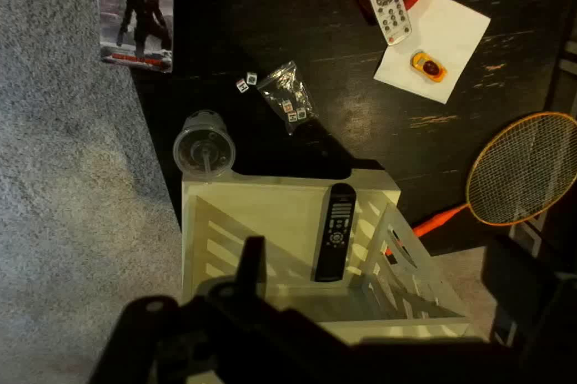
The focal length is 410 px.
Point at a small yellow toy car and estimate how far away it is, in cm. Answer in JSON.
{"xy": [426, 64], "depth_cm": 75.5}
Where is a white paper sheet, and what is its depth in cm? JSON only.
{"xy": [450, 25], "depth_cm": 73.2}
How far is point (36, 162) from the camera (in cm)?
151.5
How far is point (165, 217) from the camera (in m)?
1.743
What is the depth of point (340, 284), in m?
0.924
